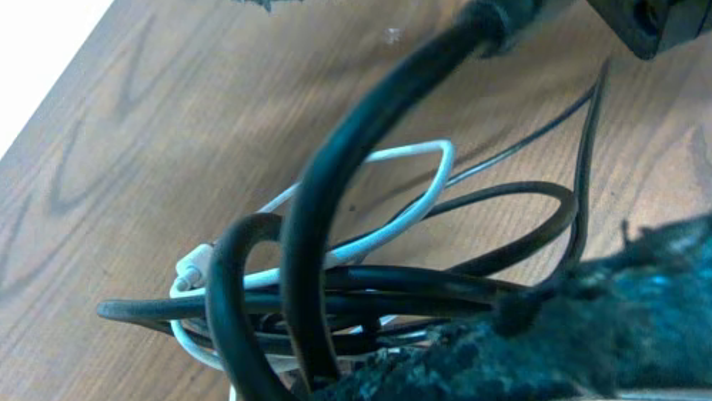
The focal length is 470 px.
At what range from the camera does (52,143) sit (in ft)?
1.441

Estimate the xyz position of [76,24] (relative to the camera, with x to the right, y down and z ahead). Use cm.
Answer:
(-27.7, -17.4, 46.6)

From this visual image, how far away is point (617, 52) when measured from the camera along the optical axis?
322 millimetres

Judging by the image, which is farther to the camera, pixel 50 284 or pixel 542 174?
pixel 50 284

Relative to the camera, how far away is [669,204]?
0.919 ft

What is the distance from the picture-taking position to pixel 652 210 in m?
0.282

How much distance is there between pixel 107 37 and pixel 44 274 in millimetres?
238

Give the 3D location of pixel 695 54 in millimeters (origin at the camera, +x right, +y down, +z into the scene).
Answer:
(227, -97, 307)

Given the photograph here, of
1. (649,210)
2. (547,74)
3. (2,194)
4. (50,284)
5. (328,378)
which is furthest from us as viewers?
(2,194)

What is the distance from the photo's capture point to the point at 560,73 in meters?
0.328

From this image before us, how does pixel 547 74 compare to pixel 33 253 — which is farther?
pixel 33 253

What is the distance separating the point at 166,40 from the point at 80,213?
177mm

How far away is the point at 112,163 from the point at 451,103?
0.296m

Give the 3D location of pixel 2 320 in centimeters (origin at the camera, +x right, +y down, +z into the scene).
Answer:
(-29.7, 10.1, 38.6)

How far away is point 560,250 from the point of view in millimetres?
289

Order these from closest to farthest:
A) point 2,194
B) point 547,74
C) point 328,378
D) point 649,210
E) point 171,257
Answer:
point 328,378
point 649,210
point 547,74
point 171,257
point 2,194

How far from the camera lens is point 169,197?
382 mm

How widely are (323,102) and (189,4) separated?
191 millimetres

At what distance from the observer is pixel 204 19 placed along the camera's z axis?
44.0 cm

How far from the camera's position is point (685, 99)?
11.78 inches

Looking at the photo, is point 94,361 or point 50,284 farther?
point 50,284

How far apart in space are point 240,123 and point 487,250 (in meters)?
0.223
